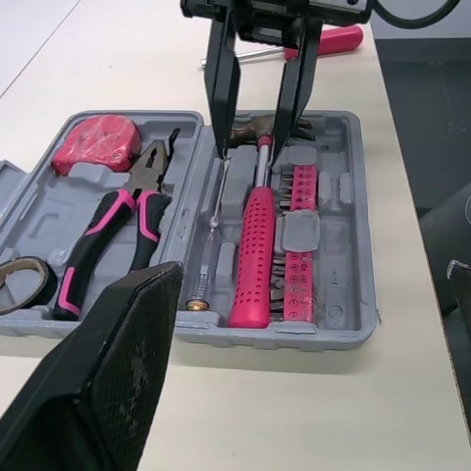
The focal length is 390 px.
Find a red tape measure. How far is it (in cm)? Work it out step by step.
Position in the image: (93, 141)
Endpoints: (60, 146), (140, 142)
Apparent size = √((140 - 60)² + (146 - 142)²) = 80 px
True size ≈ 6.4 cm
Distance = focal length · true size / apparent size = 390 · 6.4 / 80 = 31.2 cm
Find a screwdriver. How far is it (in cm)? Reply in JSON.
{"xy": [210, 249], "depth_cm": 25.2}
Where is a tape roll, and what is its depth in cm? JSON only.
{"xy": [13, 283], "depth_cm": 24.5}
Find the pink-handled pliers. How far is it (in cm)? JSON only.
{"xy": [99, 235], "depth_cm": 25.8}
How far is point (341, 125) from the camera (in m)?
0.32
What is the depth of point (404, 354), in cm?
21.5
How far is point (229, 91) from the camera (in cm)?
19.9
